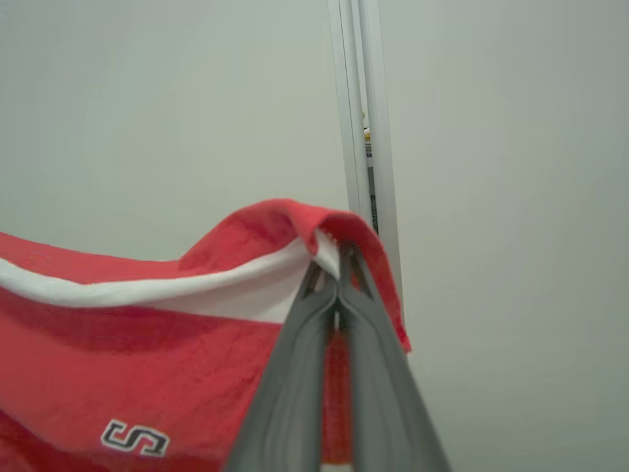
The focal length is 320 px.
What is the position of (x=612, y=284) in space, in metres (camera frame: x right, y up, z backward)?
(0.454, -0.074, -0.446)

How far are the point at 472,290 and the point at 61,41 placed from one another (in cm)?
91.1

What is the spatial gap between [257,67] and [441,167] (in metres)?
0.353

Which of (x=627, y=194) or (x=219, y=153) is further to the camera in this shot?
(x=219, y=153)

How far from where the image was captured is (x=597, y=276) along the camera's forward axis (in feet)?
1.482

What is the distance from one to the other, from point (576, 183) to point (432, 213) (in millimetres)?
215

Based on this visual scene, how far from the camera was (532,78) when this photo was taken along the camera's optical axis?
17.46 inches

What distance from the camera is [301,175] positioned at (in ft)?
1.855

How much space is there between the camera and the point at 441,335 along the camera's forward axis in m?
0.544

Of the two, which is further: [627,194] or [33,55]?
[33,55]

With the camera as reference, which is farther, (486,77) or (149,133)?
(149,133)

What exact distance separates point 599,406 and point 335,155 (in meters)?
0.592

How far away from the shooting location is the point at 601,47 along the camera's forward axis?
40.8 cm

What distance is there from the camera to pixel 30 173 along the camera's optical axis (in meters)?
0.722

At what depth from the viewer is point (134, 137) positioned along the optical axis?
2.096ft

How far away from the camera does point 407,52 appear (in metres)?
0.495

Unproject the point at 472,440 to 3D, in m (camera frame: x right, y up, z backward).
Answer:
(0.279, -0.364, -0.546)
